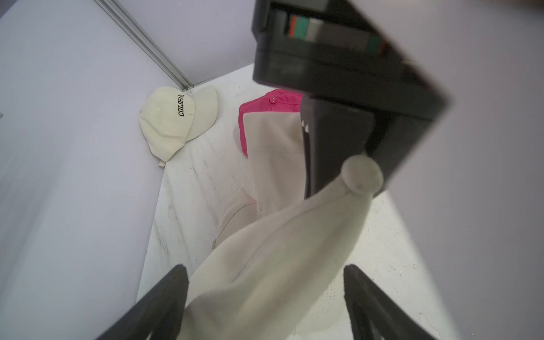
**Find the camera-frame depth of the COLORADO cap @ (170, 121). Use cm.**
About 53.8cm from the camera.

